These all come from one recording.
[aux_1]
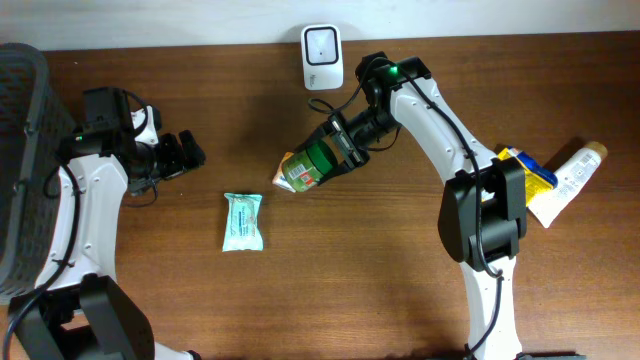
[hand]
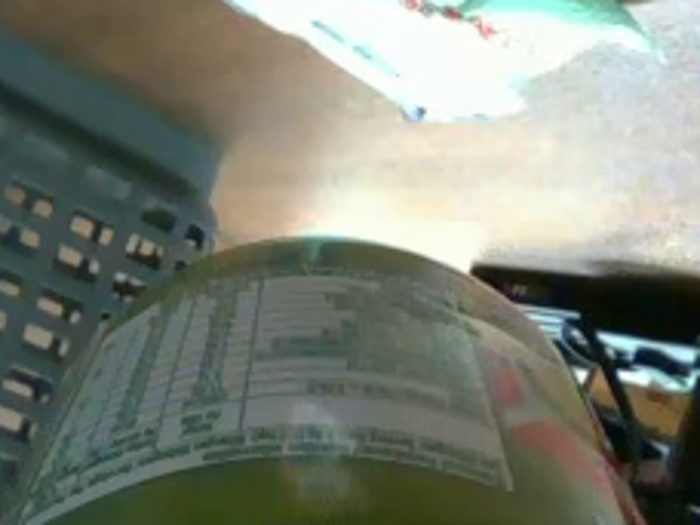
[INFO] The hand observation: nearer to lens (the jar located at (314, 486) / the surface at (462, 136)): jar located at (314, 486)
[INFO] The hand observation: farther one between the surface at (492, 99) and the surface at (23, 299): surface at (23, 299)
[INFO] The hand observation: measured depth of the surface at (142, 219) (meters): 0.562
